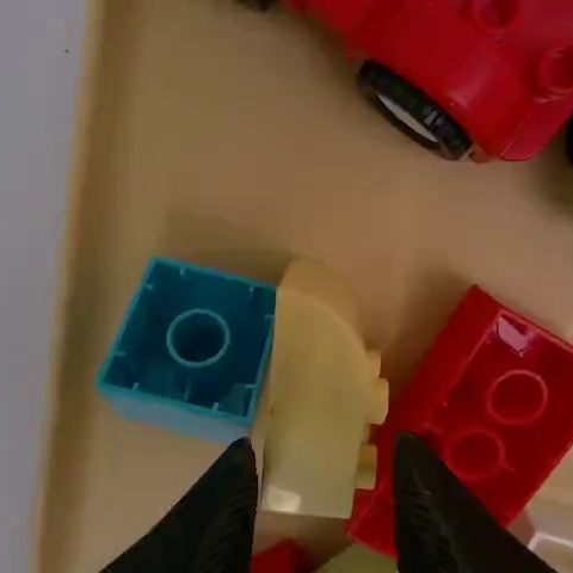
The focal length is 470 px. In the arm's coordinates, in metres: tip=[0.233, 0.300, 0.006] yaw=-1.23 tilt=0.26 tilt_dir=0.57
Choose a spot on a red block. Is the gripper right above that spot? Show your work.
Red block: pixel (505, 406)
Where the gripper would land: (326, 460)
Offset right in the picture ≈ 0.039 m
Offset up in the picture ≈ 0.006 m
Picture right, in the arm's axes = (cos(yaw), sin(yaw)) = (cos(-1.23), sin(-1.23)) = (0.334, -0.942)
Picture up, in the arm's axes = (-sin(yaw), cos(yaw)) = (0.942, 0.334)
Move = offset right * picture right + offset up * picture up = 0.039 * (0.334, -0.942) + 0.006 * (0.942, 0.334) = (0.019, -0.035) m
Target = tip + move = (0.233, 0.300) + (0.019, -0.035) = (0.252, 0.265) m
Distance to move = sqrt(0.019^2 + (-0.035)^2) = 0.040 m
Lined up (within 0.02 m)? 0.040 >= 0.02, so no
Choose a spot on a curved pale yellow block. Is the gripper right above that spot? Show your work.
Curved pale yellow block: pixel (316, 388)
Where the gripper would land: (326, 460)
Offset right in the picture ≈ -0.002 m
Offset up in the picture ≈ 0.016 m
Picture right, in the arm's axes = (cos(yaw), sin(yaw)) = (cos(-1.23), sin(-1.23)) = (0.334, -0.942)
Picture up, in the arm's axes = (-sin(yaw), cos(yaw)) = (0.942, 0.334)
Move = offset right * picture right + offset up * picture up = -0.002 * (0.334, -0.942) + 0.016 * (0.942, 0.334) = (0.014, 0.007) m
Target = tip + move = (0.233, 0.300) + (0.014, 0.007) = (0.247, 0.307) m
Distance to move = sqrt(0.014^2 + 0.007^2) = 0.016 m
Lined up (within 0.02 m)? 0.016 < 0.02, so yes
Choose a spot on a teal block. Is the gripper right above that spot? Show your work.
Teal block: pixel (197, 339)
Where the gripper would land: (326, 460)
Offset right in the picture ≈ -0.031 m
Offset up in the picture ≈ 0.021 m
Picture right, in the arm's axes = (cos(yaw), sin(yaw)) = (cos(-1.23), sin(-1.23)) = (0.334, -0.942)
Picture up, in the arm's axes = (-sin(yaw), cos(yaw)) = (0.942, 0.334)
Move = offset right * picture right + offset up * picture up = -0.031 * (0.334, -0.942) + 0.021 * (0.942, 0.334) = (0.009, 0.036) m
Target = tip + move = (0.233, 0.300) + (0.009, 0.036) = (0.242, 0.336) m
Distance to move = sqrt(0.009^2 + 0.036^2) = 0.037 m
Lined up (within 0.02 m)? 0.037 >= 0.02, so no
